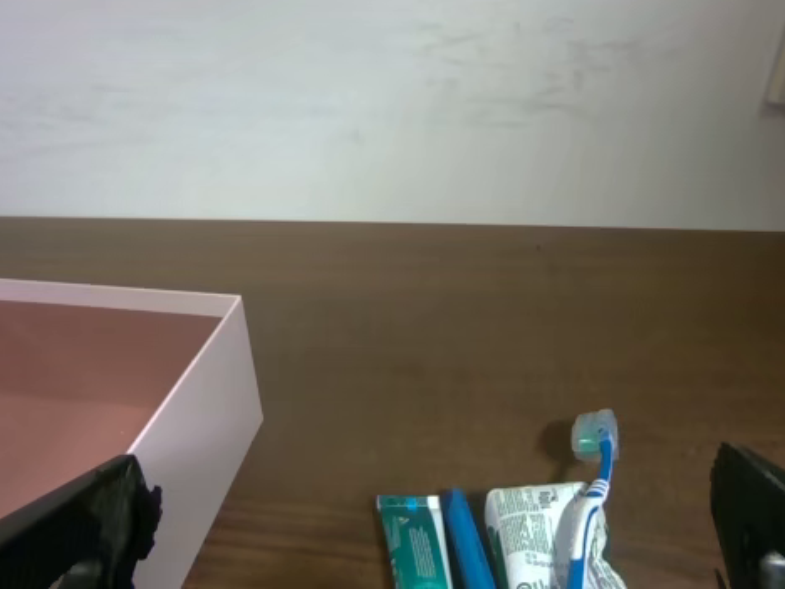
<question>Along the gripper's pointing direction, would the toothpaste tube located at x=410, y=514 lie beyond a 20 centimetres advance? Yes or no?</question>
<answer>no</answer>
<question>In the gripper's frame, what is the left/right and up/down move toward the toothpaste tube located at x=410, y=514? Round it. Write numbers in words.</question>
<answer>zero centimetres right / fifteen centimetres down</answer>
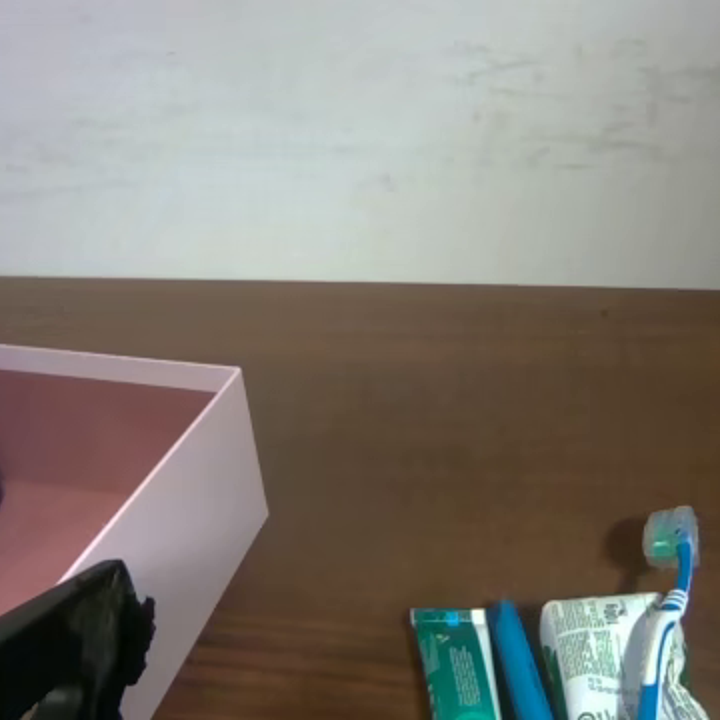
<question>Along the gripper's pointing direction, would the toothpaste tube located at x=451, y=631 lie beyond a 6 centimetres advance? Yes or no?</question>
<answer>yes</answer>
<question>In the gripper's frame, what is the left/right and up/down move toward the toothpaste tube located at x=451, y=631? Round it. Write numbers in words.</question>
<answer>zero centimetres right / fifteen centimetres down</answer>
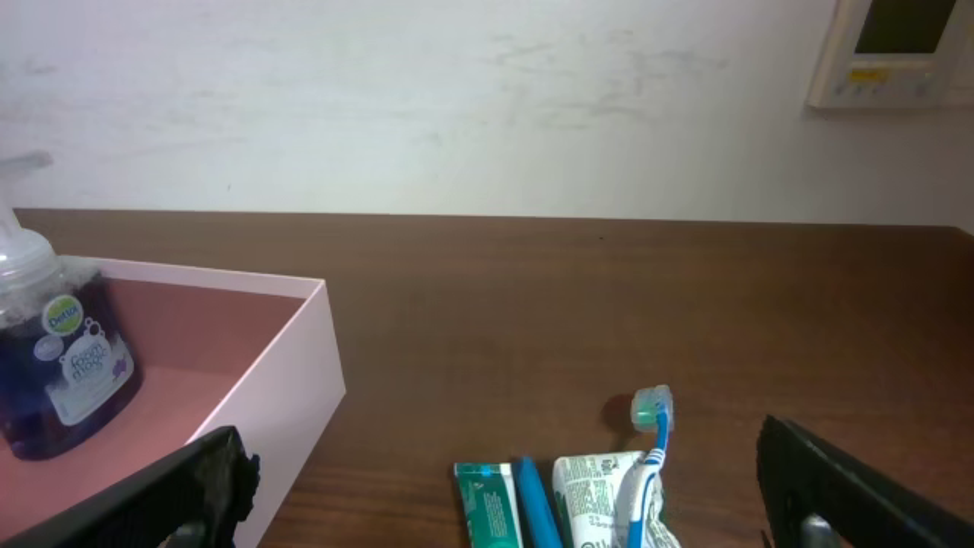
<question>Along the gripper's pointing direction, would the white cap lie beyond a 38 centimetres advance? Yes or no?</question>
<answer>no</answer>
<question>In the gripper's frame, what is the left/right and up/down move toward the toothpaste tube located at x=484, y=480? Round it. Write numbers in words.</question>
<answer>zero centimetres right / fifteen centimetres down</answer>
